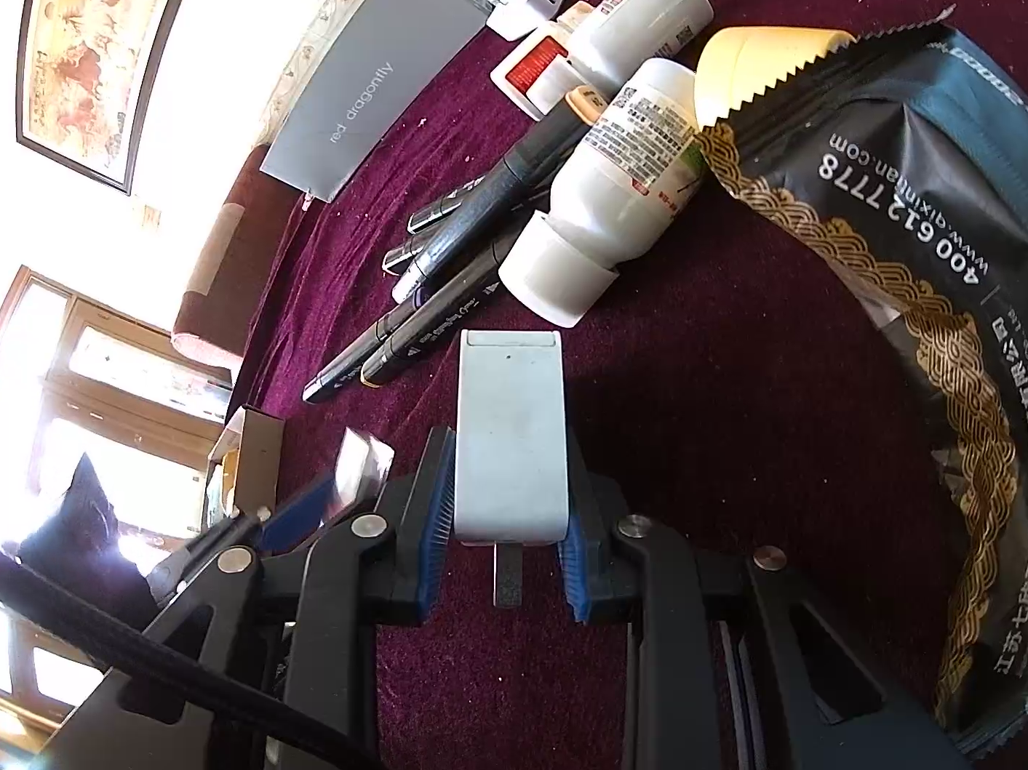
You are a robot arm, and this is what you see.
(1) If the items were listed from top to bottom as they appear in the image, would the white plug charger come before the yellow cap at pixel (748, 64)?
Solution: no
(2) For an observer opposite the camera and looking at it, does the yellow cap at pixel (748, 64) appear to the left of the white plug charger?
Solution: yes
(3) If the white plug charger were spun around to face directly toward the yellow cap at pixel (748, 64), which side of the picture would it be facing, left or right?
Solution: right
